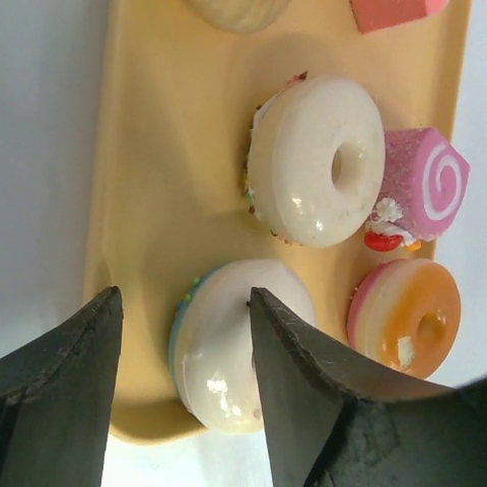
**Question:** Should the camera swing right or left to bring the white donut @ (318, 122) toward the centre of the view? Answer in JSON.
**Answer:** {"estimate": "right"}

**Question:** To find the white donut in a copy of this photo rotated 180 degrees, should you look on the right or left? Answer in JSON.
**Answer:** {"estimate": "left"}

